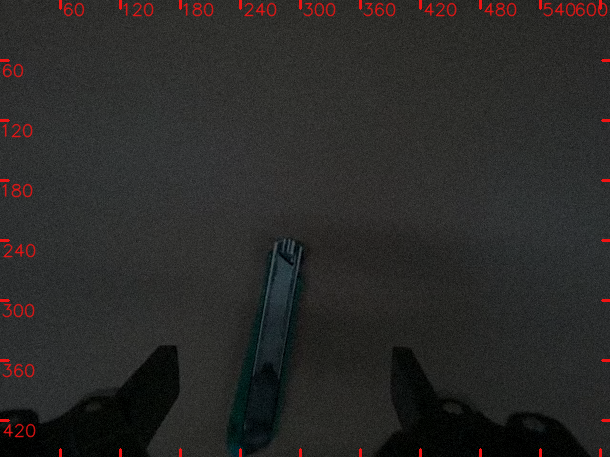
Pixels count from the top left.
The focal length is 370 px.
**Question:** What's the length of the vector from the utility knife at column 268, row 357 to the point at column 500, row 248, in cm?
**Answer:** Somewhere around 20.1 cm.

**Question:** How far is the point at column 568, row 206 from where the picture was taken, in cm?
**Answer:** The point at column 568, row 206 sits about 29.1 cm away.

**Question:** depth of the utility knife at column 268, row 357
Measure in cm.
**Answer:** Around 27.8 cm.

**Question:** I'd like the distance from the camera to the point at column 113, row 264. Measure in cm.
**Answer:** Close to 28.4 cm.

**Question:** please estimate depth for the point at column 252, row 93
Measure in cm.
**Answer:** The camera is 27.9 cm from the point at column 252, row 93.

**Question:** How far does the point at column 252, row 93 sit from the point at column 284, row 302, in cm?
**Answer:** Close to 15.9 cm.

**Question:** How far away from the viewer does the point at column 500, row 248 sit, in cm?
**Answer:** The depth is 29.2 cm.

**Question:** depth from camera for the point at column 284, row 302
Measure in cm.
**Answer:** Somewhere near 27.6 cm.

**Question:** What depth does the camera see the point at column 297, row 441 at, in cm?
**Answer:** The camera is 29.7 cm from the point at column 297, row 441.

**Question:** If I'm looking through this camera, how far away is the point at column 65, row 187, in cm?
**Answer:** 28.0 cm.

